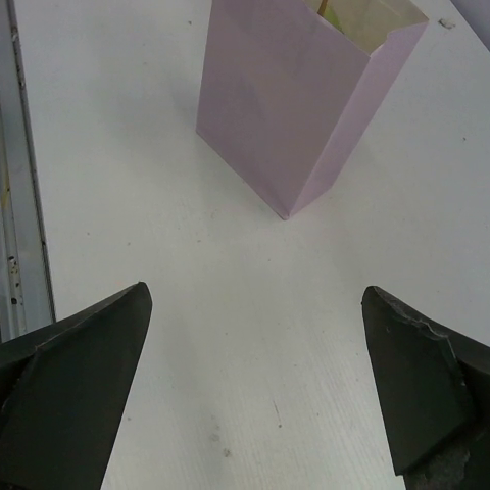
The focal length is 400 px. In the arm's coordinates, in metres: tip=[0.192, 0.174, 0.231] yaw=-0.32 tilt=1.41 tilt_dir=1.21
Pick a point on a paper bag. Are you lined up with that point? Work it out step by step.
Paper bag: pixel (296, 86)
Spot straight below the gripper: (203, 396)
Gap right in the picture ~ 0.039 m
Gap up in the picture ~ 0.205 m
Picture right, in the arm's axes = (cos(yaw), sin(yaw)) = (cos(-0.32), sin(-0.32)) = (0.949, -0.315)
Picture up, in the arm's axes = (-sin(yaw), cos(yaw)) = (0.315, 0.949)
Move = gap right * picture right + gap up * picture up = 0.039 * (0.949, -0.315) + 0.205 * (0.315, 0.949) = (0.102, 0.182) m
New position = tip + move = (0.192, 0.174) + (0.102, 0.182) = (0.294, 0.356) m
Length of the move = sqrt(0.102**2 + 0.182**2) = 0.209 m
Lined up (within 0.02 m)? 0.209 >= 0.02, so no
